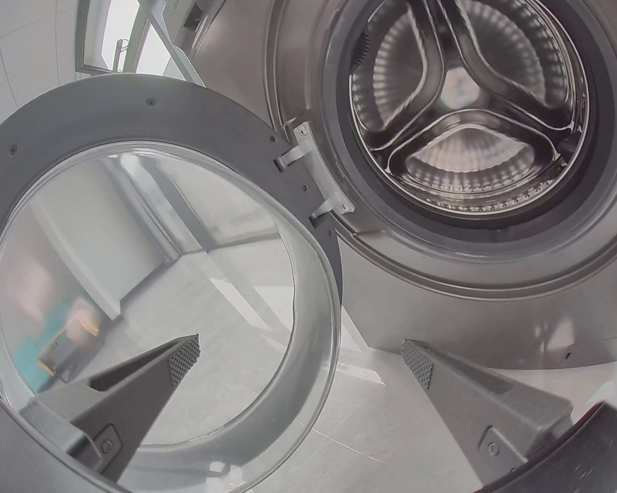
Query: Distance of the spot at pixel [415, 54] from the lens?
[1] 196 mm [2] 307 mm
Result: [2]
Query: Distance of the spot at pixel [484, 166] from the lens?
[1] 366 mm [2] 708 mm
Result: [1]
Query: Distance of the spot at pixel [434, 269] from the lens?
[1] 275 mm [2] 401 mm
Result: [1]
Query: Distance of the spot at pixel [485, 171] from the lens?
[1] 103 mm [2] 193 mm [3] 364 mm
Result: [3]
